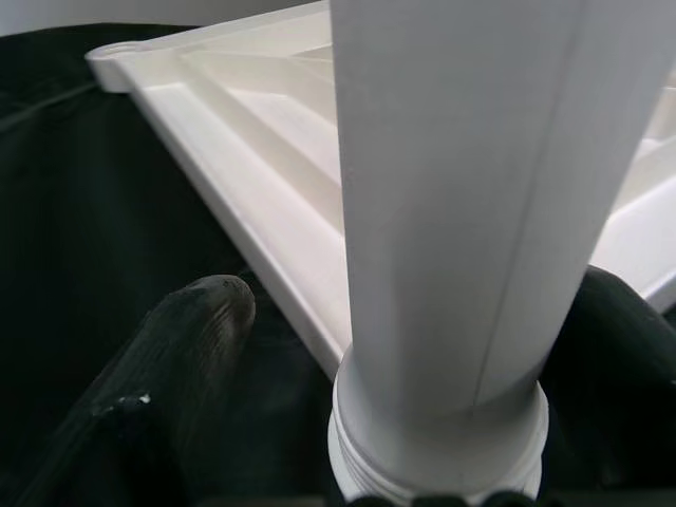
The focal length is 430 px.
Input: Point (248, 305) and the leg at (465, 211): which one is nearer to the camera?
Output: leg at (465, 211)
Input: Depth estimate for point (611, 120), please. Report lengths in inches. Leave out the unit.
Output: 2.0
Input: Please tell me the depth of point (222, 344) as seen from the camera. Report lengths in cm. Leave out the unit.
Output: 7.4
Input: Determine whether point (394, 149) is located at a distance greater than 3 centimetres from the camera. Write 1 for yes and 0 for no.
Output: 1
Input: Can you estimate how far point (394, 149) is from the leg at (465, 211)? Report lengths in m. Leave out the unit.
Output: 0.012
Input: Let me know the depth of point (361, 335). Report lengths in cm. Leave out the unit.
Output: 7.0
